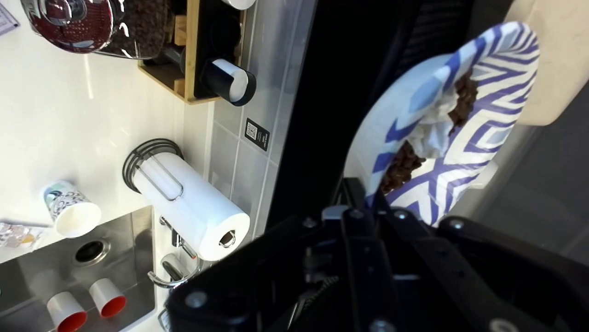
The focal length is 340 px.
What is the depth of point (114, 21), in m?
0.502
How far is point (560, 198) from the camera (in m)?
0.411
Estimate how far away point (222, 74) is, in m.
0.629
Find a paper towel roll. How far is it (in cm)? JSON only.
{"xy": [207, 219], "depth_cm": 72.8}
